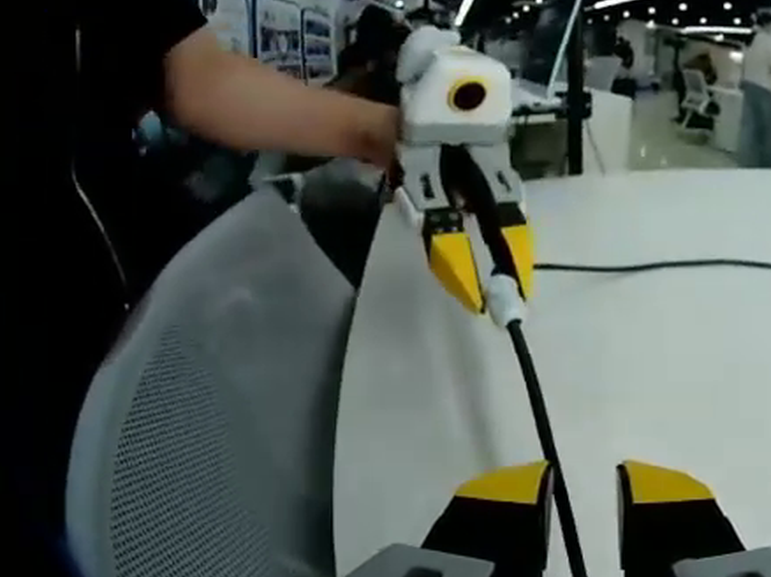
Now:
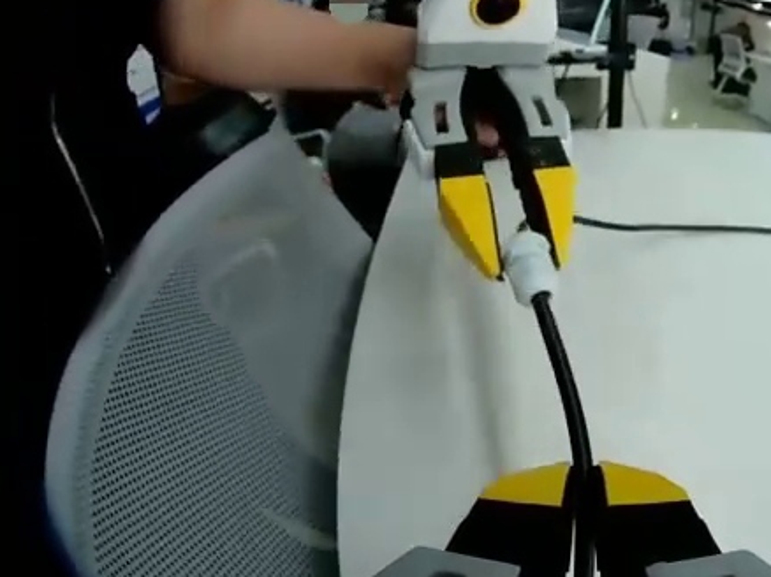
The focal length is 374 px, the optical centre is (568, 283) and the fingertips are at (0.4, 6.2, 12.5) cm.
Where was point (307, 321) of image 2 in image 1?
[300, 358]
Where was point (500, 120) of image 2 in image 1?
[471, 188]
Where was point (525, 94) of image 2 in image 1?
[489, 167]
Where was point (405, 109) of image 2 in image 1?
[395, 176]
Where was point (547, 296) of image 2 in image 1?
[519, 323]
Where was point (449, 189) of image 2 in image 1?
[440, 245]
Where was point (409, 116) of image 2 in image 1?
[400, 184]
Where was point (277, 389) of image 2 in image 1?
[274, 422]
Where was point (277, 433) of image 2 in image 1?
[272, 463]
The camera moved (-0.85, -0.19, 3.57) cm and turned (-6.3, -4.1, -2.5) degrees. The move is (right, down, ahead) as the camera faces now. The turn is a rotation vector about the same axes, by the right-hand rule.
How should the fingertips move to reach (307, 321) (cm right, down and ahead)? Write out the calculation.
In image 1: (300, 358)
Lens distortion: too large to triangulate
Estimated depth ≈ 23.7 cm
Right of the camera ≈ -20.2 cm
Down from the camera ≈ 2.9 cm
Offset = (right, down, depth) - fingertips = (-20.2, 2.9, 23.7) - (0.4, 6.2, 12.5) = (-20.6, -3.3, 11.2) cm
Between the fingers? no
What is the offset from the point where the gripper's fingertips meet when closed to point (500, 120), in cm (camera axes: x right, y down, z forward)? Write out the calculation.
In image 1: (471, 188)
Lens distortion: too large to triangulate
Estimated depth ≈ 20.5 cm
Right of the camera ≈ -4.0 cm
Down from the camera ≈ -9.7 cm
Offset = (right, down, depth) - fingertips = (-4.0, -9.7, 20.5) - (0.4, 6.2, 12.5) = (-4.4, -15.9, 8.0) cm
Between the fingers? no
